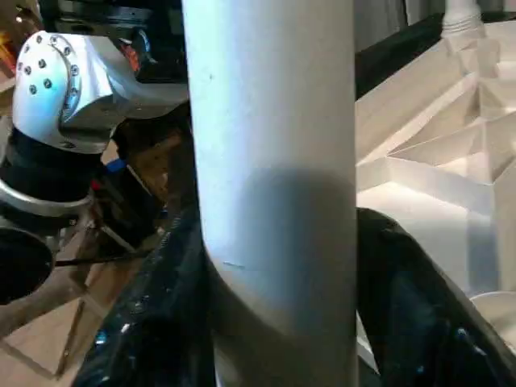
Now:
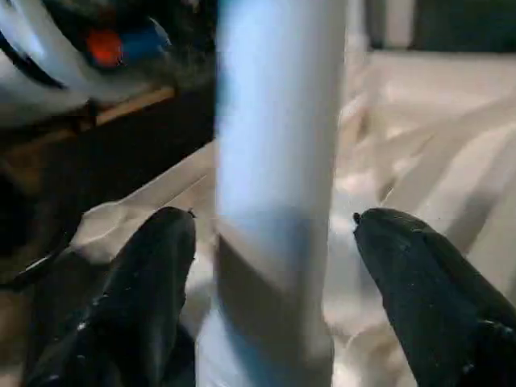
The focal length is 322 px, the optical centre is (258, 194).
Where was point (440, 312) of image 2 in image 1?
on the gripper
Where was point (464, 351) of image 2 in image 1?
on the gripper
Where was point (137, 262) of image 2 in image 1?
on the gripper
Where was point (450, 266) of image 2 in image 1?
on the gripper
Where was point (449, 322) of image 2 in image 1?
on the gripper
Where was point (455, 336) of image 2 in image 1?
on the gripper
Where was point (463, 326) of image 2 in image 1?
on the gripper
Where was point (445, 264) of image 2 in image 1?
on the gripper
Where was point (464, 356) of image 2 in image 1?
on the gripper
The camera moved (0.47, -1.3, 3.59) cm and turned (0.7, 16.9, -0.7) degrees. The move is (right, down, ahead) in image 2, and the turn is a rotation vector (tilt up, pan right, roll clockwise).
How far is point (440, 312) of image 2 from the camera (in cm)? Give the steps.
In image 1: it moves with the camera, so can't triangulate
Depth ~ 6.8 cm
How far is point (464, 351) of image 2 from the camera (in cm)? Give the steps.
In image 1: it moves with the camera, so can't triangulate
Depth ~ 6.1 cm
